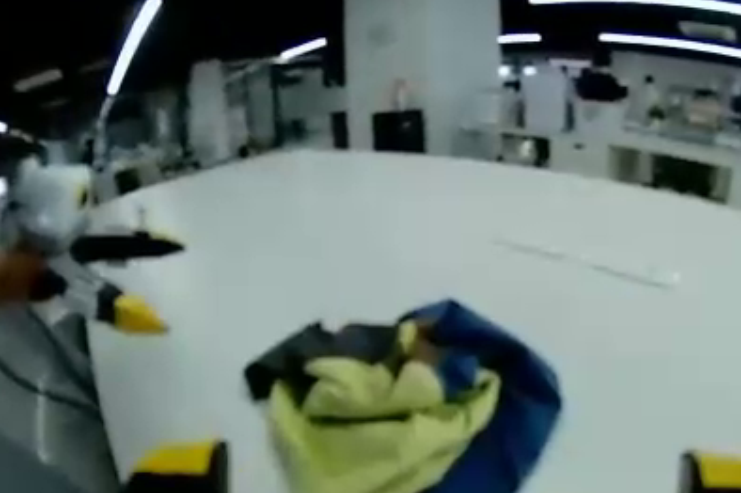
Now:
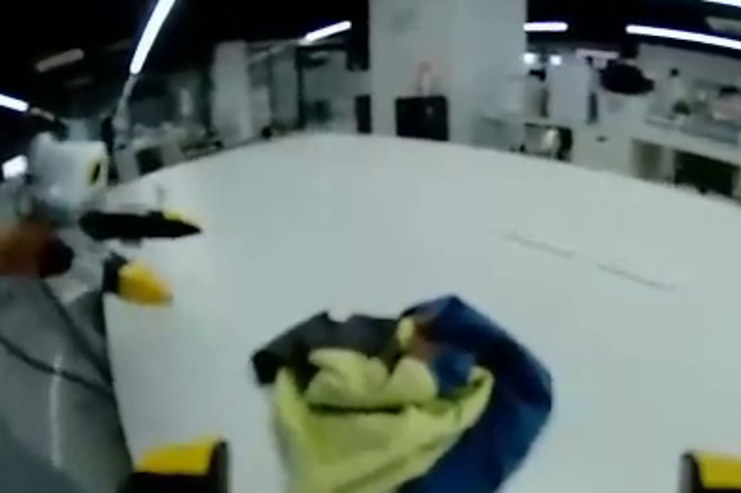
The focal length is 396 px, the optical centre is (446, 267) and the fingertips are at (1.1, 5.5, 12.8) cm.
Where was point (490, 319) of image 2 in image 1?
[491, 321]
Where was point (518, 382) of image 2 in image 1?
[524, 383]
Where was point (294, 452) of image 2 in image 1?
[296, 467]
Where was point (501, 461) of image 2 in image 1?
[514, 465]
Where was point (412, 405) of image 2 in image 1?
[419, 411]
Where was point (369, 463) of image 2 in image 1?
[379, 475]
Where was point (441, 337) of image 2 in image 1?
[444, 341]
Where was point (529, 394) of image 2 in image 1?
[537, 394]
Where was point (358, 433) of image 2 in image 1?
[364, 443]
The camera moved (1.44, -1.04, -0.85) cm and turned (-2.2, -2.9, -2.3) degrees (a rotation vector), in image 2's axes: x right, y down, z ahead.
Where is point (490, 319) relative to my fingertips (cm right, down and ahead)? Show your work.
Match in image 1: (491, 321)
Lens distortion: small
With the camera's turn undone = (491, 321) rotated by (2.2, 2.9, 2.3) degrees = (509, 308)
Parallax in x = 509 - 490 = 19 px
Pixels from centre = 509 - 446 = 63 px
Depth = (focal length * move right - pixels from centre * move ahead) / parallax = (396 * 1.44 - 63 * (-0.85)) / 19 = (570.24 - (-53.55)) / 19 = 623.79 / 19 = 32.8 cm
Right of the camera = (x - centre x) * depth / focal length = (490 - 446) * 32.8 / 396 = 3.6 cm
Down from the camera = (y - centre y) * depth / focal length = (319 - 267) * 32.8 / 396 = 4.3 cm
From the fingertips = (right, down, depth) - fingertips = (3.6, 4.3, 32.8) - (1.1, 5.5, 12.8) = (2.5, -1.2, 20.0) cm
Between the fingers? no
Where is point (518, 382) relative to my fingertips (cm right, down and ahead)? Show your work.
Match in image 1: (524, 383)
Lens distortion: small
With the camera's turn undone = (524, 383) rotated by (2.2, 2.9, 2.3) degrees = (540, 371)
Parallax in x = 540 - 518 = 22 px
Pixels from centre = 540 - 446 = 94 px
Depth = (focal length * move right - pixels from centre * move ahead) / parallax = (396 * 1.44 - 94 * (-0.85)) / 22 = (570.24 - (-79.9)) / 22 = 650.14 / 22 = 29.6 cm
Right of the camera: about 5.6 cm
Down from the camera: about 8.9 cm
From the fingertips = (right, down, depth) - fingertips = (5.6, 8.9, 29.6) - (1.1, 5.5, 12.8) = (4.5, 3.4, 16.8) cm
Between the fingers? no
